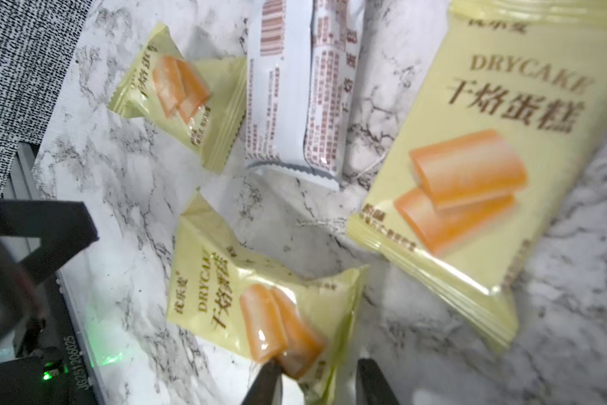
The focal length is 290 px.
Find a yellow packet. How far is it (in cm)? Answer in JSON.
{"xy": [244, 303], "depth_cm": 9.1}
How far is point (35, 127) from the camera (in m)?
0.379
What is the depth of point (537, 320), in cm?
7.9
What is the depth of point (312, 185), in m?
0.123
